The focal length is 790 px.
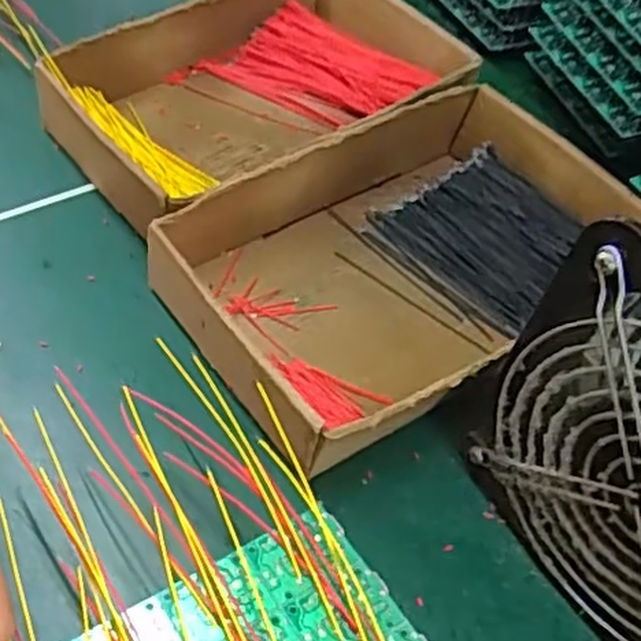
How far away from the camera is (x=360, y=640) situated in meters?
0.26

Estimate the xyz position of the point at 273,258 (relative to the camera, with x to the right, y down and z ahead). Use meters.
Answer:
(-0.029, -0.033, 0.449)

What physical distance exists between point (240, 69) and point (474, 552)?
362mm

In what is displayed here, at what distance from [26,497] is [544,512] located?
223 mm

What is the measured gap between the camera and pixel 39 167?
0.48 metres

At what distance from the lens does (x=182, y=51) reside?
0.54 metres

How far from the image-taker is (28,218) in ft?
1.47

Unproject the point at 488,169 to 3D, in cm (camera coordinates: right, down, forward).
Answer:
(9.2, -8.4, 49.9)

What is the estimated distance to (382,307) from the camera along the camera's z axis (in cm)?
44.4

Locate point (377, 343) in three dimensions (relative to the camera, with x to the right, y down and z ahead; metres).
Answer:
(0.026, 0.014, 0.423)

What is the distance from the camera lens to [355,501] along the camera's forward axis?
14.25 inches

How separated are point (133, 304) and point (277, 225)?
97 millimetres

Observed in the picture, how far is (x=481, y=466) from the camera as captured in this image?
0.37m

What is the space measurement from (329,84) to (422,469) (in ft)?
0.92

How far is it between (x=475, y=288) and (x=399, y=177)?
94 millimetres

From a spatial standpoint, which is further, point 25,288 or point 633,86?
point 633,86

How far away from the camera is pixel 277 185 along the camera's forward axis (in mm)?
439

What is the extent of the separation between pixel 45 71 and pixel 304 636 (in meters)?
0.36

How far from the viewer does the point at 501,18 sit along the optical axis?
24.18 inches
